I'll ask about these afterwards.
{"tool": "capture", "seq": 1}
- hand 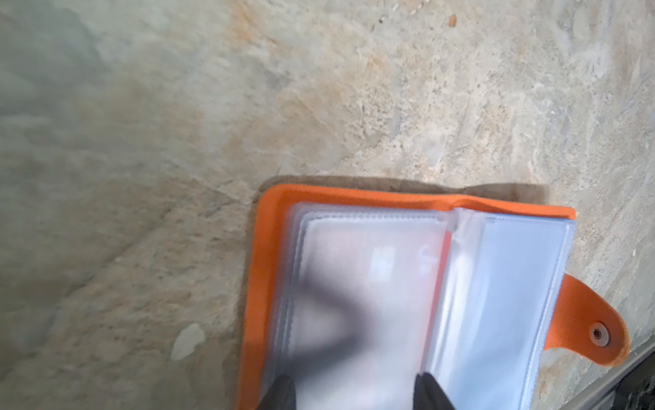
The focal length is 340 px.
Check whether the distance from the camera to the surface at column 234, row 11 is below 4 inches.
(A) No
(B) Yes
B
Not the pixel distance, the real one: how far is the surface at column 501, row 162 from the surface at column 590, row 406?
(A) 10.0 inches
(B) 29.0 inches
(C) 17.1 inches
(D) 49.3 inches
A
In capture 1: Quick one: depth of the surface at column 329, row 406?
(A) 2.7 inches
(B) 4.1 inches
B
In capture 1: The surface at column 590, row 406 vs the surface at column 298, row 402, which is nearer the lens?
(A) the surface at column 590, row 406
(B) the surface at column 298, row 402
B
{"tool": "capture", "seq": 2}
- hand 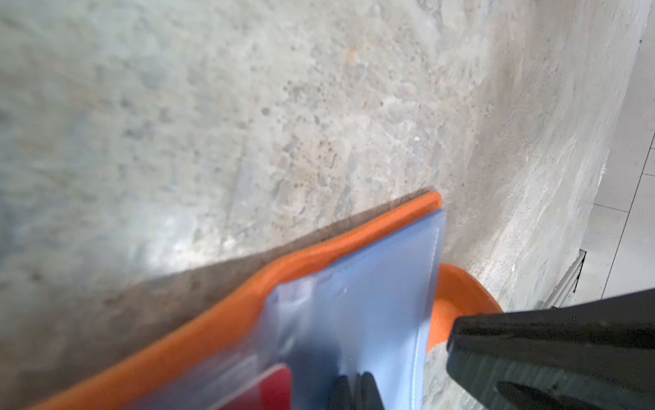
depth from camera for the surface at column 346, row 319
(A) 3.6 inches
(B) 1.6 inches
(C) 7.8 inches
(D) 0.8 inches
A
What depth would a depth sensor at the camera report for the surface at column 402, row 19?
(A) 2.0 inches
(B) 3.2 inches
B
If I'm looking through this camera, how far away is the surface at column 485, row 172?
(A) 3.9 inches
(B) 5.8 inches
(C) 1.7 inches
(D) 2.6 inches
B
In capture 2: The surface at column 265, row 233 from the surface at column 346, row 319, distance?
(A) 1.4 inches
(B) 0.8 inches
A
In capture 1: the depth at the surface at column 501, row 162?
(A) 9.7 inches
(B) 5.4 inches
B
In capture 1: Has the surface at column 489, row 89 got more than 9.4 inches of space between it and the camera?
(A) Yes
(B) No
B
